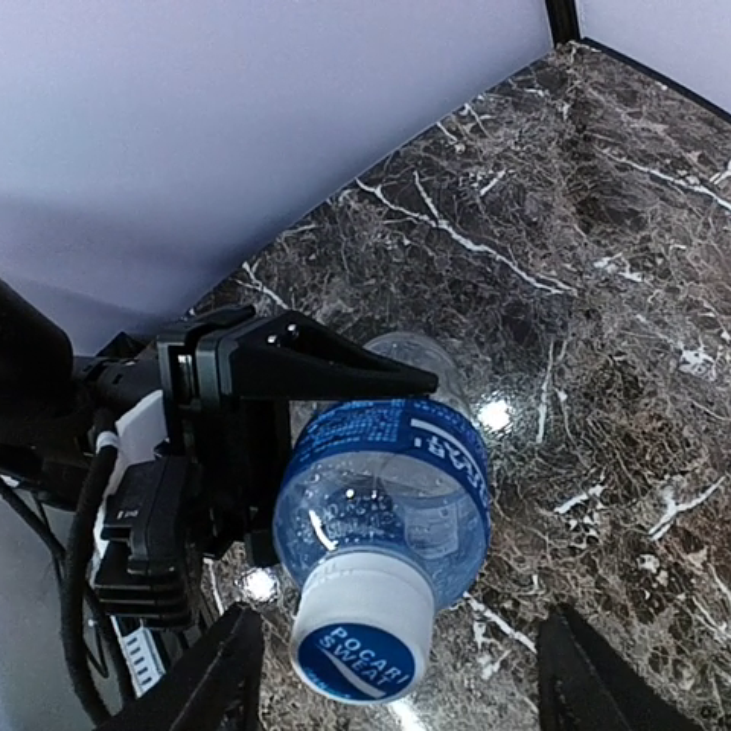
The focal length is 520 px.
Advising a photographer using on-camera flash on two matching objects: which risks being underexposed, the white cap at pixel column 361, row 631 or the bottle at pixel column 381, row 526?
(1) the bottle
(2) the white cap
(1)
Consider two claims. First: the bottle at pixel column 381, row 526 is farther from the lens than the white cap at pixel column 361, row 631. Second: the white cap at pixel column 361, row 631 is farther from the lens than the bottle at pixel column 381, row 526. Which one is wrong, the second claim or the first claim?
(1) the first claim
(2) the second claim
(2)
